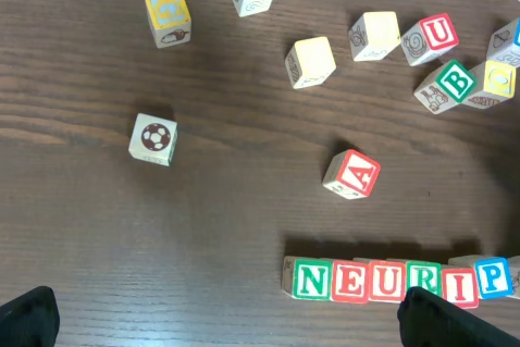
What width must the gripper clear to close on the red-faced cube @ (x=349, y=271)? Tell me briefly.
The span of the red-faced cube @ (x=349, y=271) from edge to edge is 29 millimetres.
